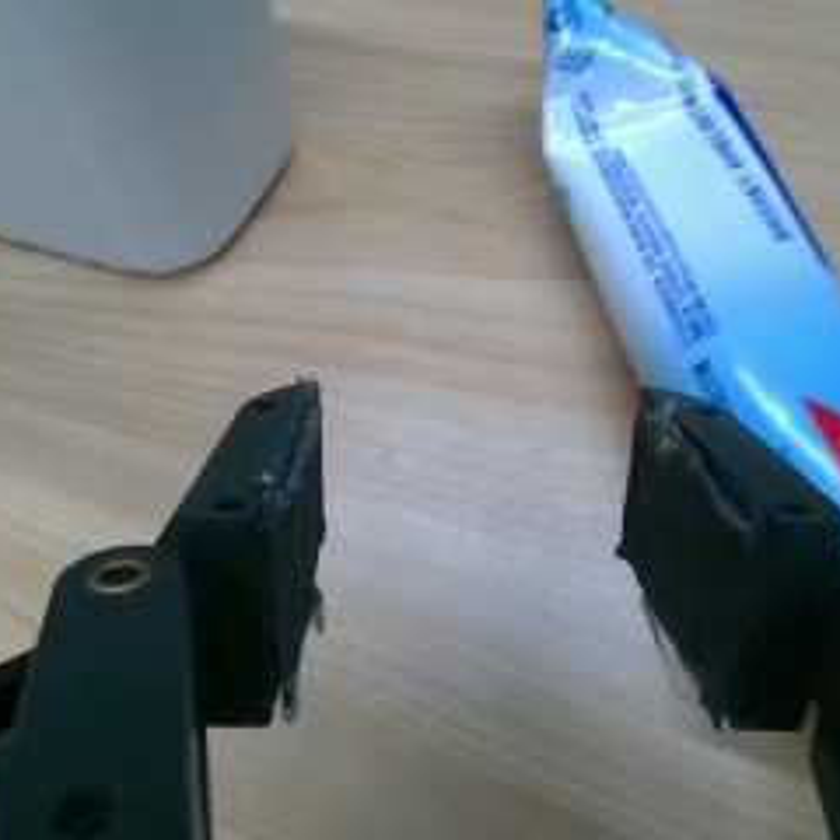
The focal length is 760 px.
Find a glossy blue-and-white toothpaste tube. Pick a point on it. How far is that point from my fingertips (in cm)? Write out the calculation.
Where the fingertips would meet: at (475, 464), depth ≈ 11.2 cm
Glossy blue-and-white toothpaste tube: at (722, 292), depth ≈ 14.8 cm
Forward = object depth - fingertip depth = 14.8 - 11.2 = 3.6 cm
Right of the fingertips ≈ 5.1 cm
Down from the fingertips ≈ -3.1 cm
Distance = √(forward² + right² + down²) = √(3.6² + 5.1² + (-3.1)²) = 7.0 cm
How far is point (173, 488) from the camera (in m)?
0.165
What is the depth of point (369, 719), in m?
0.138
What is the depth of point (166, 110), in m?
0.160
